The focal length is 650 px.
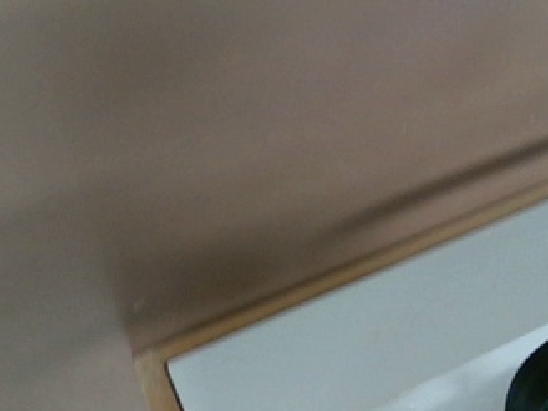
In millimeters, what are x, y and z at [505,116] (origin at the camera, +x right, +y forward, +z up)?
(117, 326, 45)

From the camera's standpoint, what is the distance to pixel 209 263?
294mm

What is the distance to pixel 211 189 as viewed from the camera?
27.9 cm

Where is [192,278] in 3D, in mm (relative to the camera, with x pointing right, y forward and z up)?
(-37, 294, -33)

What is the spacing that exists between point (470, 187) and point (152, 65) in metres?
0.178

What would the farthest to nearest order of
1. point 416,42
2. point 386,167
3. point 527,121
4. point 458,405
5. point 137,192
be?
point 527,121
point 386,167
point 416,42
point 137,192
point 458,405

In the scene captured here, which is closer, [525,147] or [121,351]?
[121,351]

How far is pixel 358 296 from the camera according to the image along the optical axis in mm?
312

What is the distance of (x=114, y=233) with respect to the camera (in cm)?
27.0

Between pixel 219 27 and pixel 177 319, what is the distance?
132 millimetres

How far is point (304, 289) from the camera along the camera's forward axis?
321 millimetres

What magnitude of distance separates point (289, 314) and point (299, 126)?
0.303ft

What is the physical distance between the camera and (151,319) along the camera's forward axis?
0.964 ft

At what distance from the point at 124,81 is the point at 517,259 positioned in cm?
19.9

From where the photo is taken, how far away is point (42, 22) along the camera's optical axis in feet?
0.748

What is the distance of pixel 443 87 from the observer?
0.997 feet

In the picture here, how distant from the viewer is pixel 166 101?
0.840 feet

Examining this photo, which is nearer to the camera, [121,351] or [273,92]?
[273,92]

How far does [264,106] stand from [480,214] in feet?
0.467

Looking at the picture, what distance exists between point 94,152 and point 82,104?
0.064ft

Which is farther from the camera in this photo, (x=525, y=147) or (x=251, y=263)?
(x=525, y=147)

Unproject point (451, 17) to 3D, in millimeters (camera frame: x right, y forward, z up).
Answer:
(79, 290, 83)

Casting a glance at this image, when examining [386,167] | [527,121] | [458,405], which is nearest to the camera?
[458,405]
